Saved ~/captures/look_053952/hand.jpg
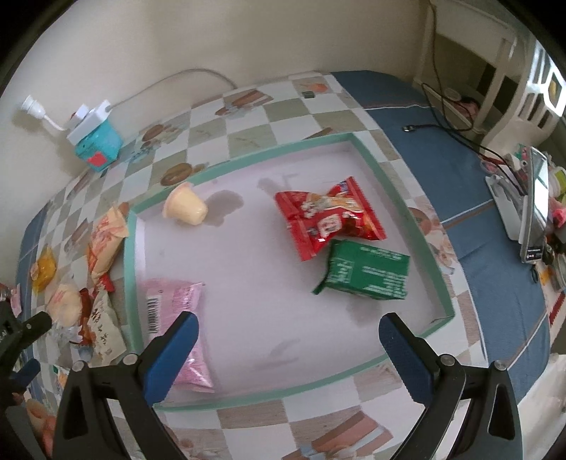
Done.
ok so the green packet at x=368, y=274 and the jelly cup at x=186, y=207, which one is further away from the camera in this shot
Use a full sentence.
Seen from the camera, of the green packet at x=368, y=274 and the jelly cup at x=186, y=207 the further one is the jelly cup.
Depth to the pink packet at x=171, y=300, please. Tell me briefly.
The pink packet at x=171, y=300 sits 6.4 inches from the camera.
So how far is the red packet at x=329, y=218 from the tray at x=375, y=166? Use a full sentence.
A string stretched from the red packet at x=329, y=218 to the tray at x=375, y=166 would measure 3.9 inches.
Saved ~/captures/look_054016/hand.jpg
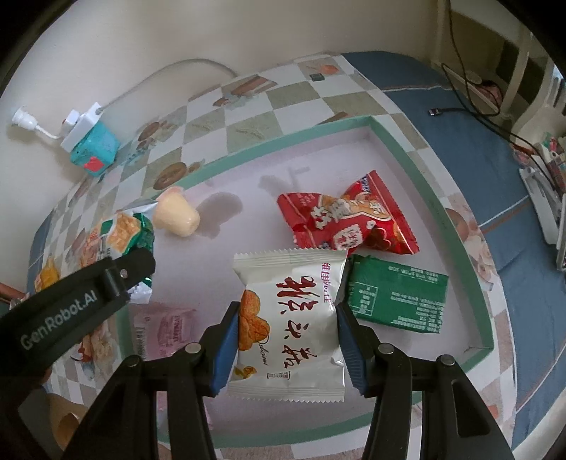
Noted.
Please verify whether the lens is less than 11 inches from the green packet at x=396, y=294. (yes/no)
yes
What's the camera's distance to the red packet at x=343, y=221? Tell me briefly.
The depth of the red packet at x=343, y=221 is 5.0 inches.
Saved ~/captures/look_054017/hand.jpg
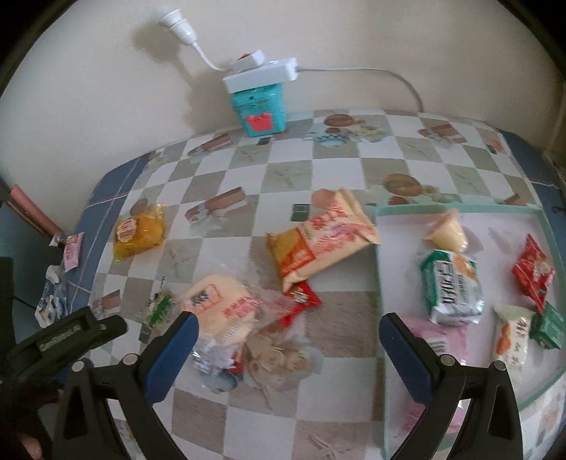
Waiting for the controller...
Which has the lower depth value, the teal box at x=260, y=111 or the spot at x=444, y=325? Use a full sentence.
Comparing how far the teal box at x=260, y=111 and the spot at x=444, y=325 are from the camera, the nearer is the spot at x=444, y=325.
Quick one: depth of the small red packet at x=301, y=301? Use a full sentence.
The small red packet at x=301, y=301 sits 7.3 inches from the camera.
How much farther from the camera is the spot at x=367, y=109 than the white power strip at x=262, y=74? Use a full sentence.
Seen from the camera, the spot at x=367, y=109 lies further off than the white power strip at x=262, y=74 by about 3.1 inches.
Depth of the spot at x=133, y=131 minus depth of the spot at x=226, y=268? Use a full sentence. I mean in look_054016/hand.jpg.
Subtracting the depth of the spot at x=226, y=268 from that of the spot at x=133, y=131 gives 5.6 inches.
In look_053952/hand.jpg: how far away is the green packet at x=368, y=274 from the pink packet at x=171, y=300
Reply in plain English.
Straight-line distance, the pink packet at x=171, y=300 to the green packet at x=368, y=274: 6.5 inches.
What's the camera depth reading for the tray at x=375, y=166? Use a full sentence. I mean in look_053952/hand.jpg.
The tray at x=375, y=166 lies at roughly 8.4 inches from the camera.
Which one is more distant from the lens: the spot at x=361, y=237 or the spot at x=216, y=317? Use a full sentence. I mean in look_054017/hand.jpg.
In terms of distance to the camera, between the spot at x=361, y=237 and the spot at x=216, y=317 the larger belongs to the spot at x=361, y=237.
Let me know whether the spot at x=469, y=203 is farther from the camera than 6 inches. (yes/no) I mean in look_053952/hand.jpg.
yes
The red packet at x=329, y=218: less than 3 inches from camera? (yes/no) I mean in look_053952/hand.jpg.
no
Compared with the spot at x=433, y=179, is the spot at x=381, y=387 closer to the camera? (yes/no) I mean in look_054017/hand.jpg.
yes
